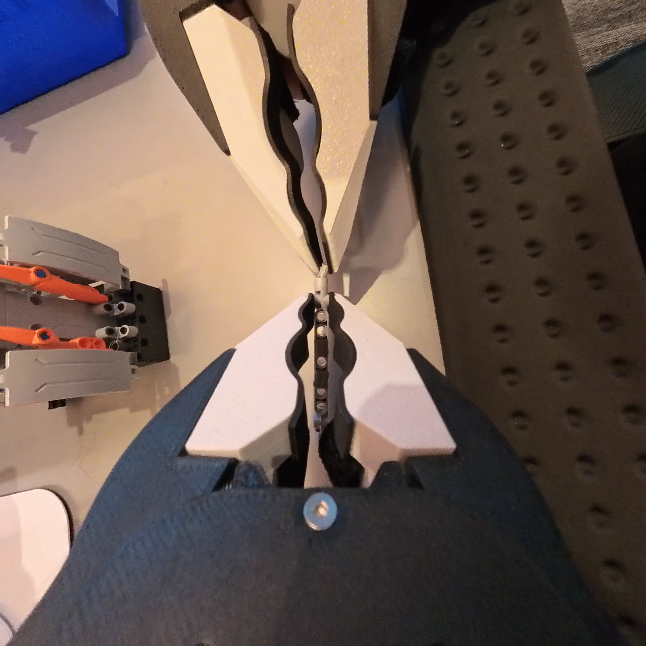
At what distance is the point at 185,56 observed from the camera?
9.8 centimetres

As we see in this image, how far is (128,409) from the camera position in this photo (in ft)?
0.669

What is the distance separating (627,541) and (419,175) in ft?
0.689

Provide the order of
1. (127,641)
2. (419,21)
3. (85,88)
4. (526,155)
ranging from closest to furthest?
(127,641) < (526,155) < (419,21) < (85,88)

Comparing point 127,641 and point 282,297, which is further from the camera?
point 282,297

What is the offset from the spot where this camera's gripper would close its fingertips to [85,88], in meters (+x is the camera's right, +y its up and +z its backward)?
(-0.229, 0.210, -0.109)

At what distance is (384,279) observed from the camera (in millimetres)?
178

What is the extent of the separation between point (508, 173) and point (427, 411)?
15.4cm

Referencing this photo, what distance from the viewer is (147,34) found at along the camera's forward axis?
0.254 metres

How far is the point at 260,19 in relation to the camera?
0.334 feet

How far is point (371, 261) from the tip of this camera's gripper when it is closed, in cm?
5.1

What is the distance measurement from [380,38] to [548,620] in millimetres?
144

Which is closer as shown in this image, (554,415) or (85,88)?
(554,415)

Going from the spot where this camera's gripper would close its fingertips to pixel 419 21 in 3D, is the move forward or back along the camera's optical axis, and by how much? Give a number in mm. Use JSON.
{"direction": "forward", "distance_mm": 24}

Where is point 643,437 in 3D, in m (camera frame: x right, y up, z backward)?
(0.146, -0.052, -0.123)

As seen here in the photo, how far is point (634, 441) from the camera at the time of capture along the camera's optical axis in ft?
0.406

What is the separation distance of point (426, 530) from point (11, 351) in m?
0.173

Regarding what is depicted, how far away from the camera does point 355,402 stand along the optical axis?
75 mm

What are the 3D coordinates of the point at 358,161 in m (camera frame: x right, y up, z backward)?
(0.014, 0.064, -0.108)

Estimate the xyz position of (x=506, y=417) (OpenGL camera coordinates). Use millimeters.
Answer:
(92, -47, -136)

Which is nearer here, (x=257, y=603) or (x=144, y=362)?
(x=257, y=603)

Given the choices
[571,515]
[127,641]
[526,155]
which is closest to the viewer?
[127,641]

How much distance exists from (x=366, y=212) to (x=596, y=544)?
20.9 cm

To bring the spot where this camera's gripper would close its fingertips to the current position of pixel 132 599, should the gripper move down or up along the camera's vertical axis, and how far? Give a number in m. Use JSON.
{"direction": "down", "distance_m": 0.056}

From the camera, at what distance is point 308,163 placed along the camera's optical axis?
0.656 ft

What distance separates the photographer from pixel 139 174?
23.3cm

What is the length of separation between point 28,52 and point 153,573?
405 millimetres
